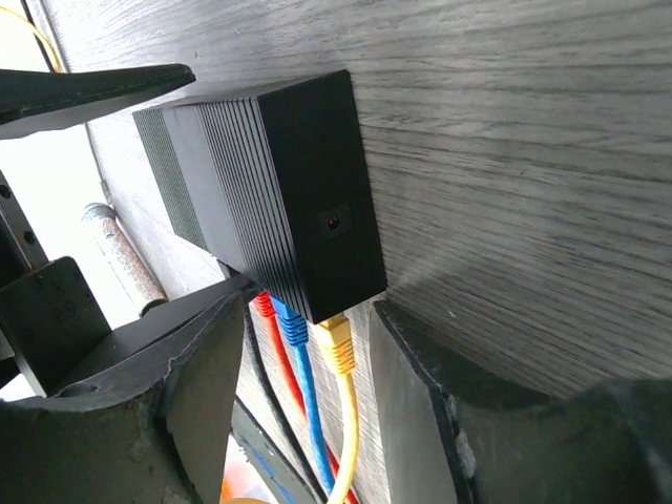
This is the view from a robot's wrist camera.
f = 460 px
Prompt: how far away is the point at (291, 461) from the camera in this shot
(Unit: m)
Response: 0.351

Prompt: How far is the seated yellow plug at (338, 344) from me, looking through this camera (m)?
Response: 0.154

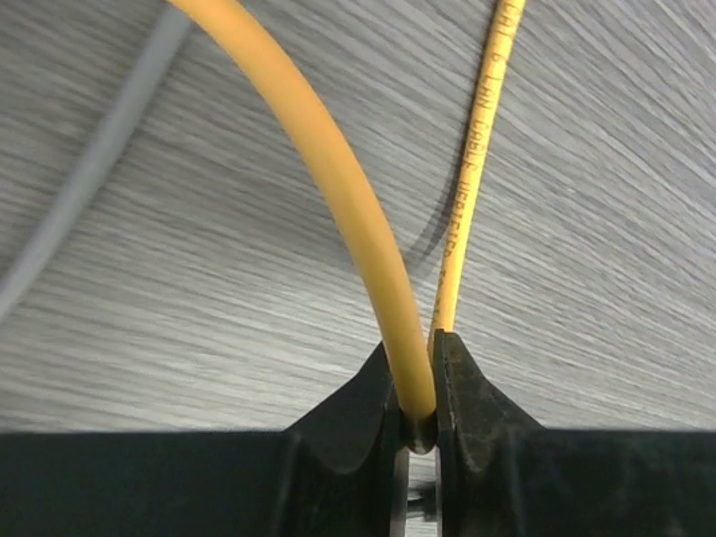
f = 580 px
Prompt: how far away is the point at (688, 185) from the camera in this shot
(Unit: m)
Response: 0.184

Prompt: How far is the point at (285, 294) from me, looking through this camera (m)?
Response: 0.163

